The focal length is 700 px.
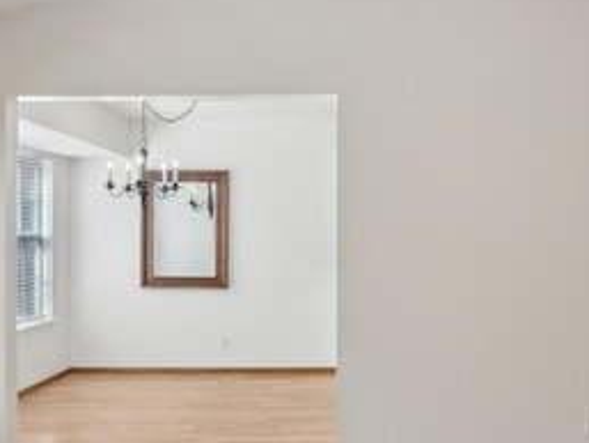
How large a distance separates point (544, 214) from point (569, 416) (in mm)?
1146

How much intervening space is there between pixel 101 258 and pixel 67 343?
0.89 meters

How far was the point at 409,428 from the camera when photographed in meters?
3.90

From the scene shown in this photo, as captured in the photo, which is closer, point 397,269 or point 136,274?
point 397,269

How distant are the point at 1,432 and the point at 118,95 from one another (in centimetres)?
201

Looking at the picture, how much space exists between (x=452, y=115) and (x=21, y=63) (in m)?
2.45

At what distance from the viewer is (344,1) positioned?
156 inches

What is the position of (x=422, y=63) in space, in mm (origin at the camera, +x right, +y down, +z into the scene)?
(739, -895, 3902)

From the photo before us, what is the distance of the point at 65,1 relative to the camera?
4193mm

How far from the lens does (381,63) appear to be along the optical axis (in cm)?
393

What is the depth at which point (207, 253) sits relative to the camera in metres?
7.23

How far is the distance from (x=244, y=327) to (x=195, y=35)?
369cm

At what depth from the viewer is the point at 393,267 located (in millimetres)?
3922

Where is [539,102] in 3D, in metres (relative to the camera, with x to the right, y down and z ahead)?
(1.40, -0.68, 3.81)

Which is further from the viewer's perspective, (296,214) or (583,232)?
(296,214)

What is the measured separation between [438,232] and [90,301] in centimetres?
454

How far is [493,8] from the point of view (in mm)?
3845

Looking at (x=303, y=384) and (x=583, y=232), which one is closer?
(x=583, y=232)

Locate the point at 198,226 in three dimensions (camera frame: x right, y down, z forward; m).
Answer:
(-0.91, 0.04, 7.23)

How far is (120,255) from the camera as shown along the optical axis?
738cm

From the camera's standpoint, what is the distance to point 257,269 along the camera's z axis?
23.5 feet
